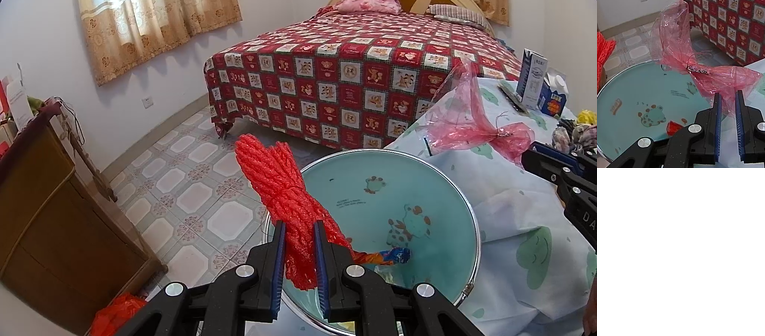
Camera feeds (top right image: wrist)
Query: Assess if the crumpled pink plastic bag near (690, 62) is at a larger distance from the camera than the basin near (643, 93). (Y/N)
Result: N
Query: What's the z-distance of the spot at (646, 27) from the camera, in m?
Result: 2.02 m, roughly.
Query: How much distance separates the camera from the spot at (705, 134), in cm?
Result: The depth is 8 cm.
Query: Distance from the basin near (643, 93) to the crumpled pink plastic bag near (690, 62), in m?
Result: roughly 0.25 m
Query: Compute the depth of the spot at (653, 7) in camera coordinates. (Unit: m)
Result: Around 2.04 m.
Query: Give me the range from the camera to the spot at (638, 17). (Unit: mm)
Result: Roughly 2025 mm from the viewpoint.
